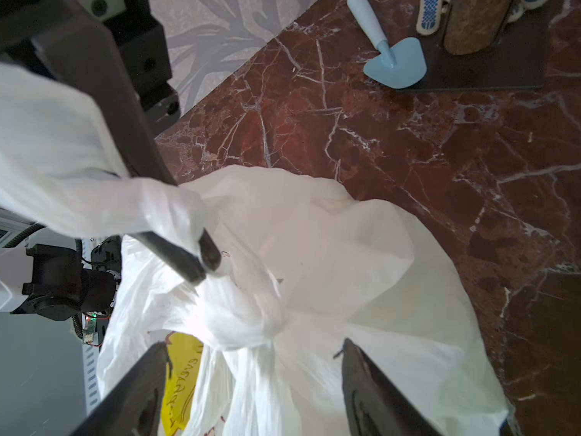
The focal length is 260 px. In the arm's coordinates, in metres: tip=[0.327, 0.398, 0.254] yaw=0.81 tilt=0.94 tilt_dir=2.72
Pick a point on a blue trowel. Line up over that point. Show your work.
Blue trowel: at (397, 69)
Going straight down, the gripper lands at: (253, 354)
Gap right in the picture: about 0.117 m
Gap up in the picture: about 0.318 m
Picture right, in the arm's axes = (cos(yaw), sin(yaw)) = (cos(0.81), sin(0.81)) = (0.689, 0.724)
Picture up, in the arm's axes = (-sin(yaw), cos(yaw)) = (-0.724, 0.689)
Move = gap right * picture right + gap up * picture up = 0.117 * (0.689, 0.724) + 0.318 * (-0.724, 0.689) = (-0.150, 0.304) m
New position = tip + move = (0.327, 0.398) + (-0.150, 0.304) = (0.177, 0.702) m
Distance to move = sqrt((-0.150)^2 + 0.304^2) = 0.339 m
Lined up before the move (within 0.02 m)? 0.339 >= 0.02, so no
